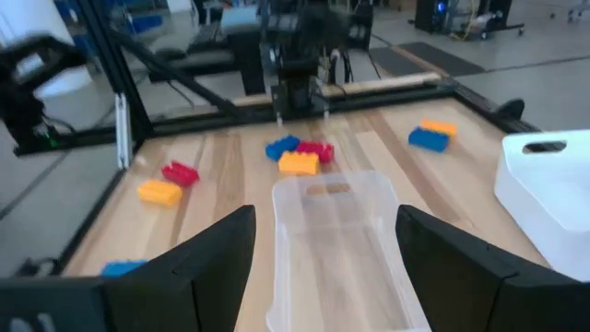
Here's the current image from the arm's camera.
left or right of the jaws: the orange block near column 298, row 162
Tell me briefly. Confirmed: left.
Depth of the red block near column 323, row 148 from the viewer? Answer in a sentence. Its depth is about 537 millimeters.
Tell me how much farther the gripper must advance to line up with the orange block near column 298, row 162. Answer in a sentence. It's 388 millimeters.
